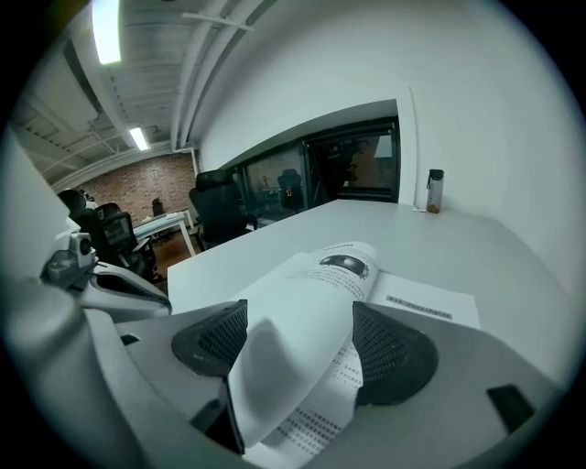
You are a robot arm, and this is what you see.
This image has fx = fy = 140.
**Point (344, 201) — depth (m)? Round it.**
0.8 m

**Is point (183, 221) or point (182, 135) the nearer one?**
Point (183, 221)

**Check: point (420, 213) nearer than 0.9 m to camera?**
Yes

**Checking: how far is point (185, 247) from my camera right now (m)? Round it.**
2.6 m

